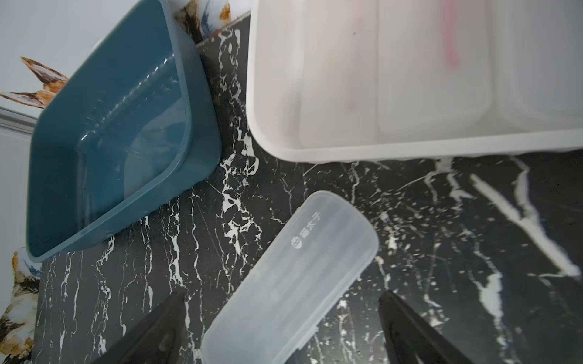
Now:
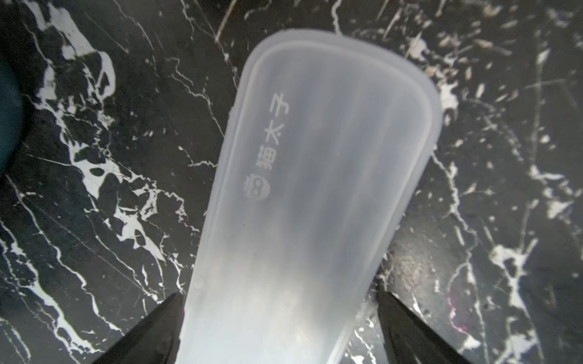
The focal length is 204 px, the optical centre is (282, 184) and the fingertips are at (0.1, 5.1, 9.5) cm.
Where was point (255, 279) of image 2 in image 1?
[279, 284]
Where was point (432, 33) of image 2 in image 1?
[392, 213]
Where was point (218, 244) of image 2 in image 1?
[269, 260]
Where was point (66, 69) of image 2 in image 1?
[240, 157]
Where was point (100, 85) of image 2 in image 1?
[250, 169]
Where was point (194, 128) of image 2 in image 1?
[280, 203]
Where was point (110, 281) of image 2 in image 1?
[209, 253]
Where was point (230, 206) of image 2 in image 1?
[283, 245]
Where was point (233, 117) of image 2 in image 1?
[298, 208]
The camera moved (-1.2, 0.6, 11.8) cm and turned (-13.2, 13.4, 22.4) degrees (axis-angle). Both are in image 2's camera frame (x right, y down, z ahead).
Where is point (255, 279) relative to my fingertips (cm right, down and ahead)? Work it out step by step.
Match in image 1: (279, 284)
Lens distortion: small
Without the rotation = (279, 284) rotated by (13.2, -13.4, -22.4) degrees = (261, 235)
Parallax in y = 235 − 279 = -44 px
Pixels from centre = 235 − 184 = 51 px
Depth = (focal length × move down − pixels from centre × move ahead) / parallax = (204 × 0.6 − 51 × 11.8) / (-44) = (122.4 − 601.8) / (-44) = -479.4 / (-44) = 10.9 cm
Right of the camera ≈ -1.4 cm
Down from the camera ≈ 4.7 cm
From the fingertips = (right, down, depth) − fingertips = (-1.4, 4.7, 10.9) − (0.1, 5.1, 9.5) = (-1.5, -0.4, 1.4) cm
Between the fingers? maybe
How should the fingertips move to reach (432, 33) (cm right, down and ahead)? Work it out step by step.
Match in image 1: (392, 213)
Lens distortion: small, but non-square pixels can throw off triangulation
Depth by eye ≈ 8.1 cm
Right of the camera ≈ 6.0 cm
Down from the camera ≈ -5.6 cm
From the fingertips = (right, down, depth) − fingertips = (6.0, -5.6, 8.1) − (0.1, 5.1, 9.5) = (5.9, -10.7, -1.4) cm
Between the fingers? no
